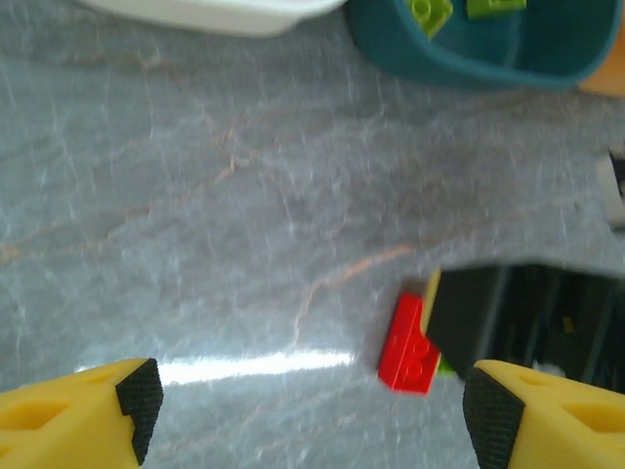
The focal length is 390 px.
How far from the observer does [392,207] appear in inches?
10.44

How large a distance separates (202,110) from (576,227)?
1.063 ft

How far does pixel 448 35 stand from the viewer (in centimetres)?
26.1

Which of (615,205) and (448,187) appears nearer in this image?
(615,205)

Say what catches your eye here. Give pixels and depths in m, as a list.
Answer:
- red lego [410,344]: 0.259 m

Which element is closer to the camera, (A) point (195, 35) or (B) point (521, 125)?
(A) point (195, 35)

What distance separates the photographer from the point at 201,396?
0.234 metres

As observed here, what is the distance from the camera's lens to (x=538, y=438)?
6.6 centimetres

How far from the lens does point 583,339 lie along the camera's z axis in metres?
0.141

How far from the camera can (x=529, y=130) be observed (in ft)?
0.989

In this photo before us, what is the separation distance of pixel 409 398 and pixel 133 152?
25.4 centimetres

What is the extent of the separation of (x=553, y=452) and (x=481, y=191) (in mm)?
257

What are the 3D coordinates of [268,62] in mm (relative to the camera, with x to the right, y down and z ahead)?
(-23, -102, 224)

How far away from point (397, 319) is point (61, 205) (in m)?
0.216

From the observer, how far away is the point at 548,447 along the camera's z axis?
6.4 centimetres

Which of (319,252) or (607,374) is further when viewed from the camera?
(319,252)

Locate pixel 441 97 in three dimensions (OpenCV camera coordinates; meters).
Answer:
(0.094, -0.097, 0.269)

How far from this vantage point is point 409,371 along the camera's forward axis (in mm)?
261
